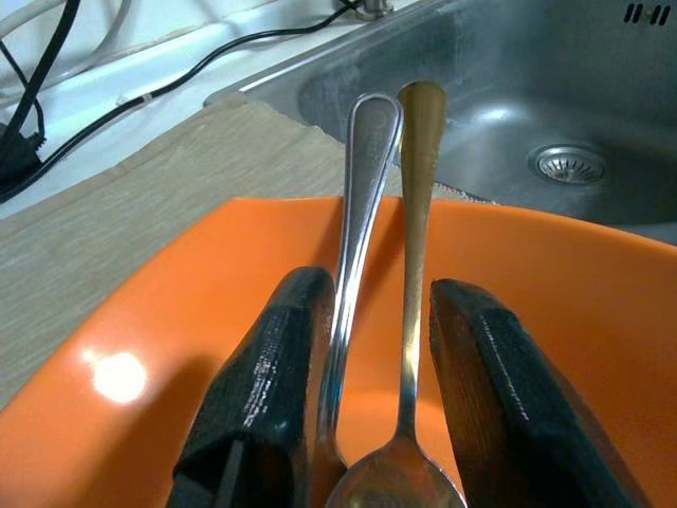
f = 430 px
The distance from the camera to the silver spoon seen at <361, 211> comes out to 6 in.
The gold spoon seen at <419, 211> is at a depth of 6 in.
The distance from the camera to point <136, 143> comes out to 13 in.
